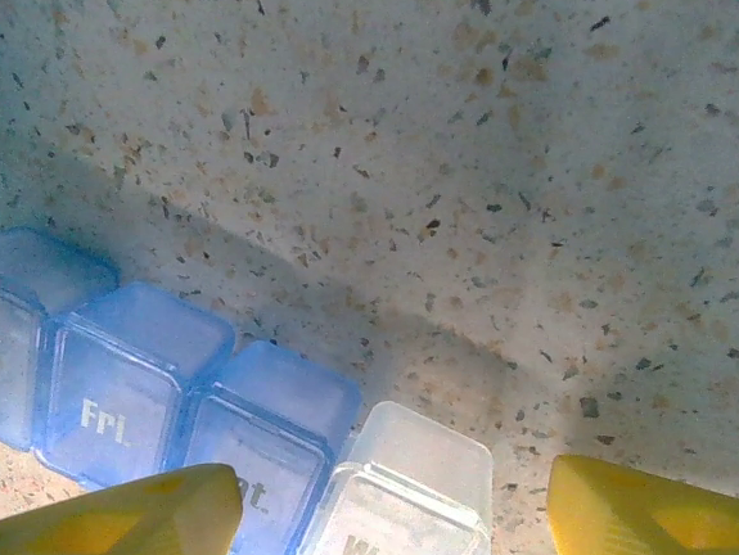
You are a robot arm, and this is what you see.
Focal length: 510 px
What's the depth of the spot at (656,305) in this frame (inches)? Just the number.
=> 3.2
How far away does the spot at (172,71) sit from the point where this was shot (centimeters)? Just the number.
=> 9.0
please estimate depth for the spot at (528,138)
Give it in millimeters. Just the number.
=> 78
